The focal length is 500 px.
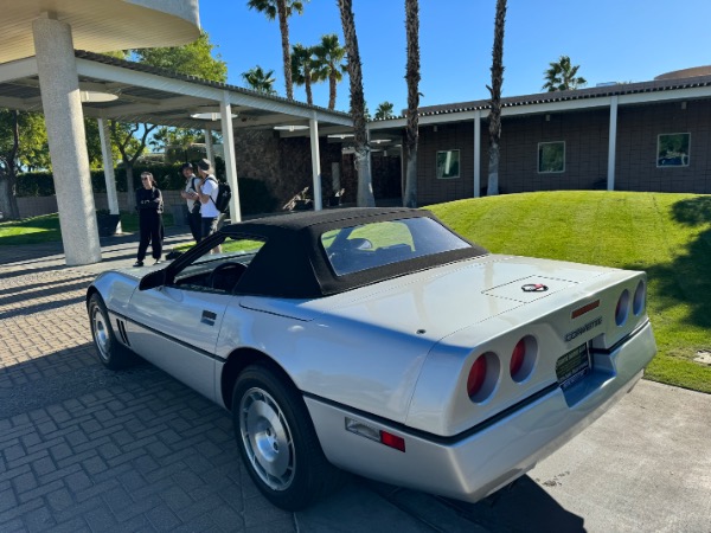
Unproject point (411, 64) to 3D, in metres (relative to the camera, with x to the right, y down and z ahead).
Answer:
(1.72, -6.18, 15.21)

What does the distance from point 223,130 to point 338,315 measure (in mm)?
13228

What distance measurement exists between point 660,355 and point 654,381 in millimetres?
534

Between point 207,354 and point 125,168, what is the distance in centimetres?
2820

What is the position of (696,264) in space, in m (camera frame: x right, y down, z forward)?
(4.39, -0.02, 6.42)

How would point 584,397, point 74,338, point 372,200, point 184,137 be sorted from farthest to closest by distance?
1. point 184,137
2. point 372,200
3. point 74,338
4. point 584,397

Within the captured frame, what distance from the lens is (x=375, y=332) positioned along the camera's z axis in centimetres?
212

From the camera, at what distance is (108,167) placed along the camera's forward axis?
16578 mm

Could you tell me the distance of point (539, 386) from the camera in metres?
2.15

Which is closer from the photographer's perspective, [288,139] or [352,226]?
[352,226]

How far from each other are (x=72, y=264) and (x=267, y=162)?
47.4ft

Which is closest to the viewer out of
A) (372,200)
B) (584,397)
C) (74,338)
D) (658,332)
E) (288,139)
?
(584,397)

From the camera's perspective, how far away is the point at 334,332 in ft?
7.36

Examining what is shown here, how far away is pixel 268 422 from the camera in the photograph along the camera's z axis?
2607mm

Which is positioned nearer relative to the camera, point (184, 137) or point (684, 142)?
point (684, 142)

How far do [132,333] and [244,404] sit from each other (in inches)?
66.5

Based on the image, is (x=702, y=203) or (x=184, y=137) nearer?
(x=702, y=203)

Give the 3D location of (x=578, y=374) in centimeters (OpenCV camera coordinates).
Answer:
(112, 54, 249)

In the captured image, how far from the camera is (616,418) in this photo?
337 centimetres

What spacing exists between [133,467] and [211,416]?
2.29ft

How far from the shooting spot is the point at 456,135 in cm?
2183

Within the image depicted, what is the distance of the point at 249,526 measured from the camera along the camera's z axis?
8.12 ft

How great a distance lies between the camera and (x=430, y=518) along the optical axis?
2.48 meters
